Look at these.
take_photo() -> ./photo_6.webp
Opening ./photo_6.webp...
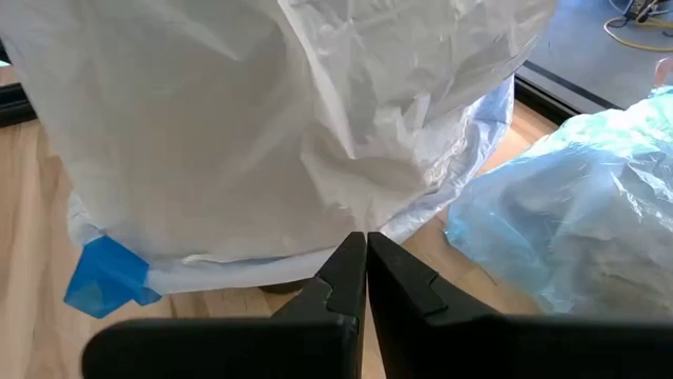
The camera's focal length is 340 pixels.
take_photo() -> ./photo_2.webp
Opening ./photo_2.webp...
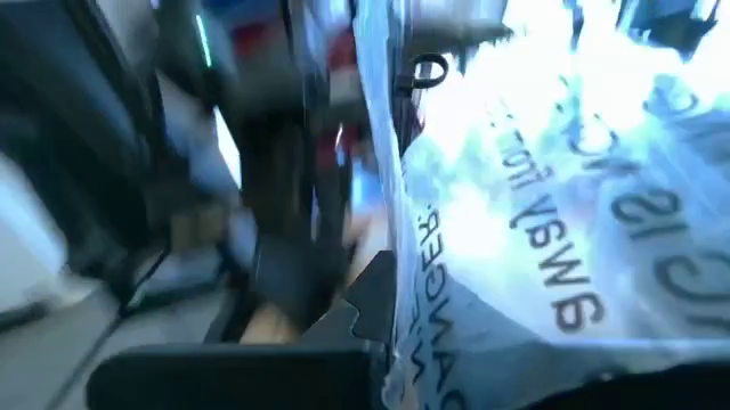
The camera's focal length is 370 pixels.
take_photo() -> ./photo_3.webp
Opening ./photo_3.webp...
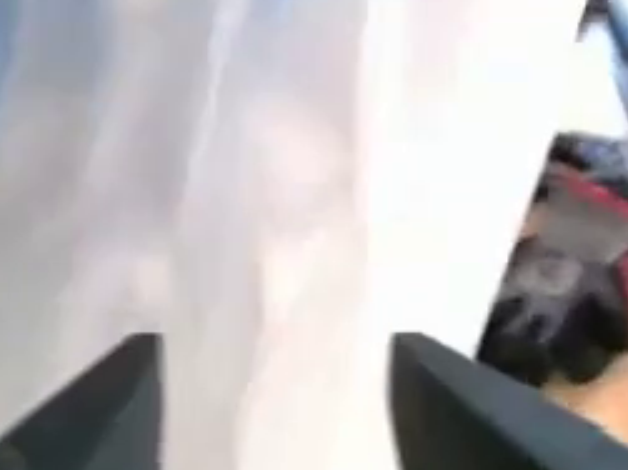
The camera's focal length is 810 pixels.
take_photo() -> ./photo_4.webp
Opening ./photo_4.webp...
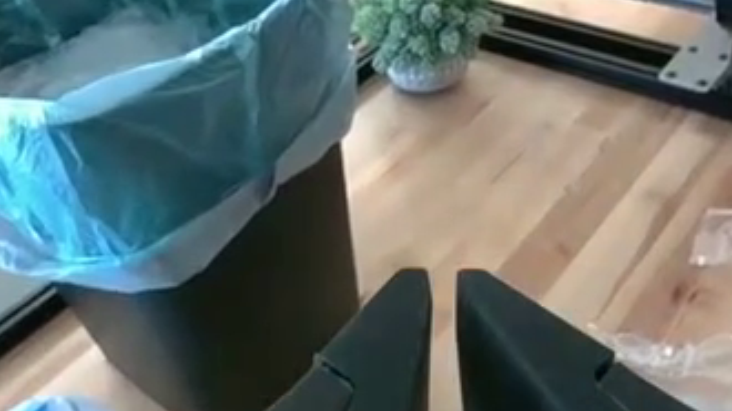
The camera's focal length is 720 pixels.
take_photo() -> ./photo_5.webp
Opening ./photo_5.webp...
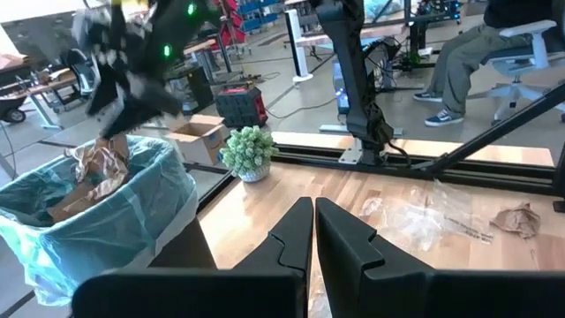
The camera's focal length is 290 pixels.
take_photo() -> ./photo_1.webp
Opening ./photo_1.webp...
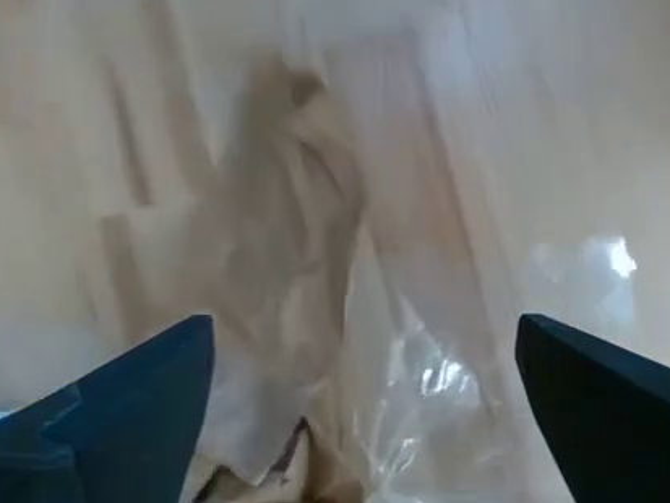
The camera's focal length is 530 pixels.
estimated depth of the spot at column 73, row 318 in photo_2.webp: 2.211 metres
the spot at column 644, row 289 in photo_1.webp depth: 0.163 metres
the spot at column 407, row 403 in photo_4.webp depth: 0.066 metres
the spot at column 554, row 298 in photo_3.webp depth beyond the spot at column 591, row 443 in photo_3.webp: 0.609 metres
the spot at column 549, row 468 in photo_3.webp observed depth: 0.070 metres
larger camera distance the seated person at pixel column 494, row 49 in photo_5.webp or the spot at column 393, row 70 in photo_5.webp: the spot at column 393, row 70 in photo_5.webp
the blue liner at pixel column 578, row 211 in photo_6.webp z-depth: 0.223 metres
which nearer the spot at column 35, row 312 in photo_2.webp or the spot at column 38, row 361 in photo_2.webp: the spot at column 38, row 361 in photo_2.webp
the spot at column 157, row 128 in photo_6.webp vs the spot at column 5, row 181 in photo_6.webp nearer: the spot at column 157, row 128 in photo_6.webp
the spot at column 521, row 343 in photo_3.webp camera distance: 0.647 metres
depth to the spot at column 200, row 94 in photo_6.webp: 0.129 metres
